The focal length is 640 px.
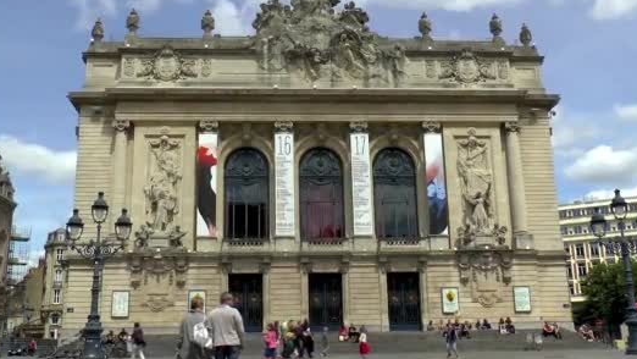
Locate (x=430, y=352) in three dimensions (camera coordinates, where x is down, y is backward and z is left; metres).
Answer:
(8.10, -30.43, -5.23)

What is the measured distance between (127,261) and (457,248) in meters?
18.3

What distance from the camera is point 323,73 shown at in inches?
1546

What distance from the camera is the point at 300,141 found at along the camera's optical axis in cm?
3886

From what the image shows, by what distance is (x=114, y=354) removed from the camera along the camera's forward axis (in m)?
29.1

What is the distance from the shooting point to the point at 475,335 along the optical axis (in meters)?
33.1

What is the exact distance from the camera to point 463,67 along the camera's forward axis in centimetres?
4024

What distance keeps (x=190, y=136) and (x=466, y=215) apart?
54.9 ft

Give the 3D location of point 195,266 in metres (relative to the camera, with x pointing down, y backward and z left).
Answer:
(4.80, -35.32, 6.75)

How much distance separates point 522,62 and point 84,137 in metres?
27.6

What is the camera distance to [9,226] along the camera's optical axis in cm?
7265

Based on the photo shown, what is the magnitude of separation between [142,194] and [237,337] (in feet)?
92.9

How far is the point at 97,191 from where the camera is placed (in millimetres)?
37179

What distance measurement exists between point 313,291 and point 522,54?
66.6 ft

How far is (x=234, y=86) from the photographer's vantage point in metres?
38.5

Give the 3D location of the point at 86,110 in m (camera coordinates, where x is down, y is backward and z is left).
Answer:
(-4.13, -38.28, 13.93)

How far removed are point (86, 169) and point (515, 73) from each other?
27.1m

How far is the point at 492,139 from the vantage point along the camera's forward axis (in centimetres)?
3922
